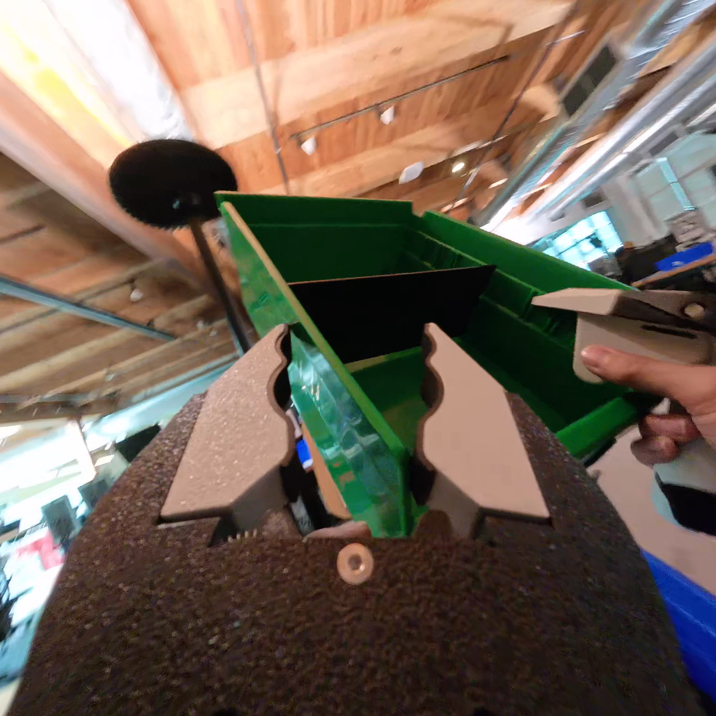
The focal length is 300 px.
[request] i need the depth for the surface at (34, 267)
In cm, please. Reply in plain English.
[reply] 304.3 centimeters, roughly.
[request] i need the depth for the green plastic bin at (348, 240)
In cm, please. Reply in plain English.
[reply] 32.8 centimeters, roughly.
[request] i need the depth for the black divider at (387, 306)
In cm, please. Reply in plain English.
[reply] 23.2 centimeters, roughly.
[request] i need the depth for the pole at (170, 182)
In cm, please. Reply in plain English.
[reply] 98.8 centimeters, roughly.
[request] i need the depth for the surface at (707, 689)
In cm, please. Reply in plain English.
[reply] 18.5 centimeters, roughly.
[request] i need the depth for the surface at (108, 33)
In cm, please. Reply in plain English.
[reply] 116.4 centimeters, roughly.
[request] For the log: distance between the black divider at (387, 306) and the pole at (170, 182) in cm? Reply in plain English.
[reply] Best guess: 112.7 centimeters.
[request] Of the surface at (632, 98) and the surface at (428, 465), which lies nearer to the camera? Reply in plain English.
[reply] The surface at (428, 465), I think.
